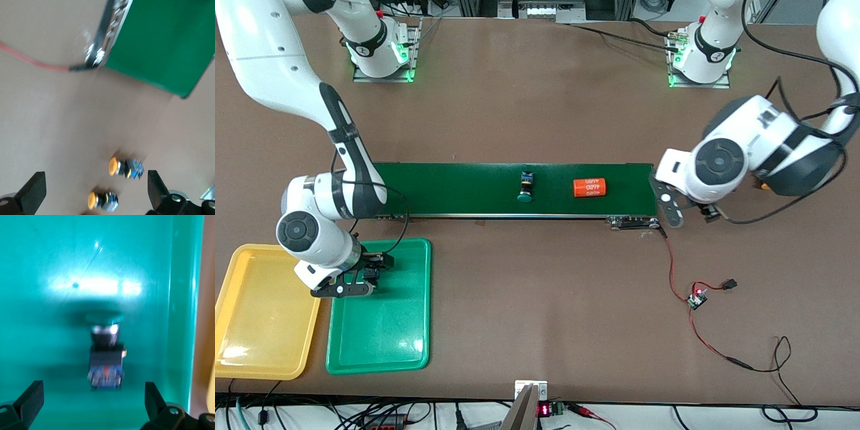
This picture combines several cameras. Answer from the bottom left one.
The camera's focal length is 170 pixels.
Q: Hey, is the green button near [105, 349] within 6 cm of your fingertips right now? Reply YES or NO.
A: YES
